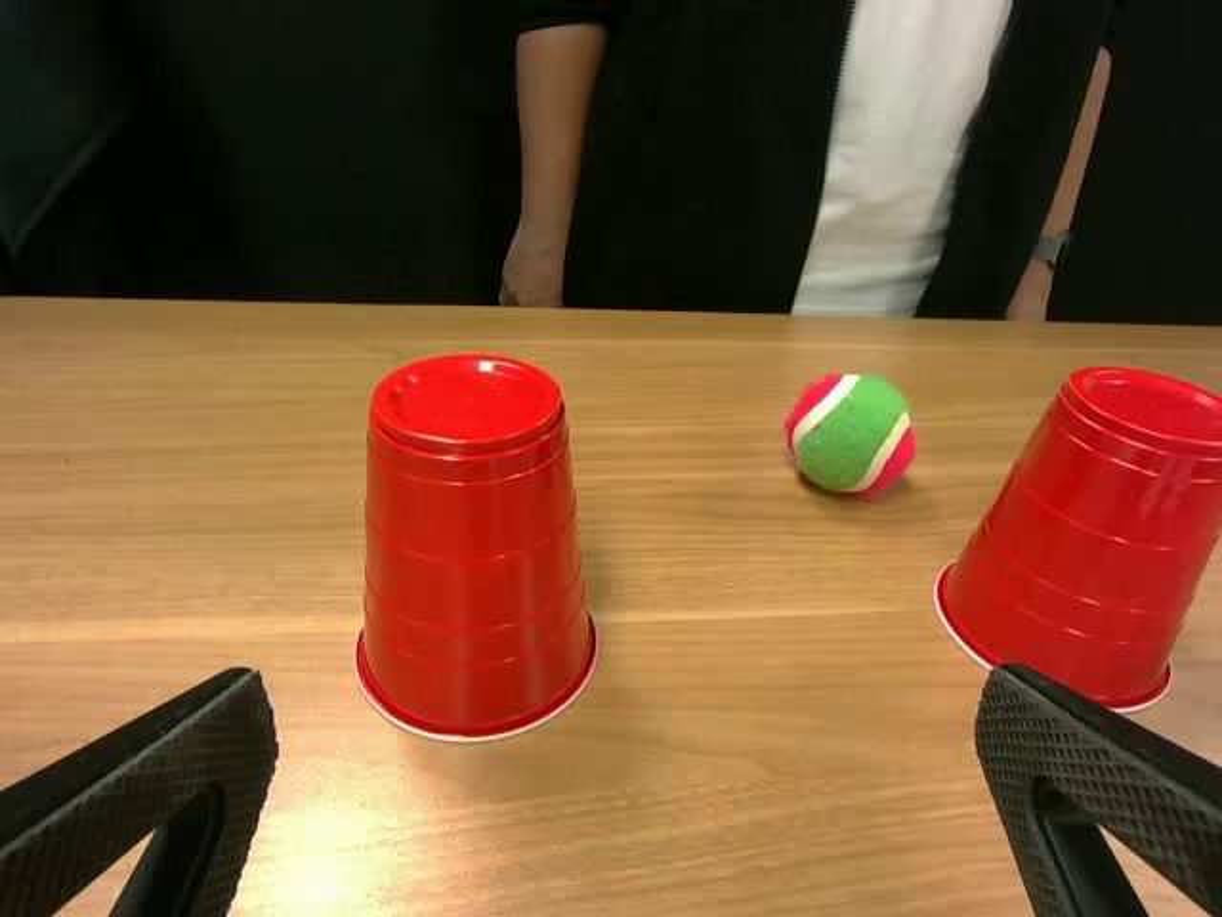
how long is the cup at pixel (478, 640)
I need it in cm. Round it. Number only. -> 14
